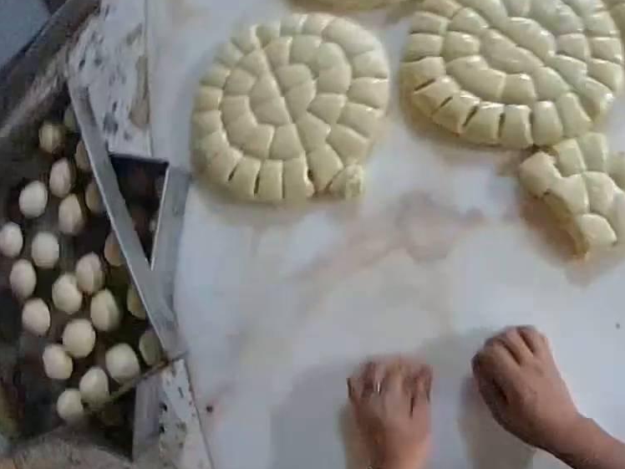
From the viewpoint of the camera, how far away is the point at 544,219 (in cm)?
54.5

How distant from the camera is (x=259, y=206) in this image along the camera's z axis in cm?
65.1

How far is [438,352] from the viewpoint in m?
0.577

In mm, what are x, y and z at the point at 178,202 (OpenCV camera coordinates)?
(-187, -43, 695)

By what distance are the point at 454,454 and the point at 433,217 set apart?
28.8 cm

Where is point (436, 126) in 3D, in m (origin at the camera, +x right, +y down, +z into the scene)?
(0.146, -0.130, 0.589)

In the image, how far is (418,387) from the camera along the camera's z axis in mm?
568

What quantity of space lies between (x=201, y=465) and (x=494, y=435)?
406 millimetres

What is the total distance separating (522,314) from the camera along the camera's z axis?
1.802 feet

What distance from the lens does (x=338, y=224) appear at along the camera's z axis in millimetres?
619

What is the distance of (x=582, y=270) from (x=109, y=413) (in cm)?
67.6

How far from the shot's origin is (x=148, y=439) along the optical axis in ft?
2.219

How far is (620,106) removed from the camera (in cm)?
51.8

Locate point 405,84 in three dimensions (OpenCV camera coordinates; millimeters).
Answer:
(111, -184, 603)

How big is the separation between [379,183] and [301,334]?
0.207 metres

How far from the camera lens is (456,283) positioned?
1.893ft
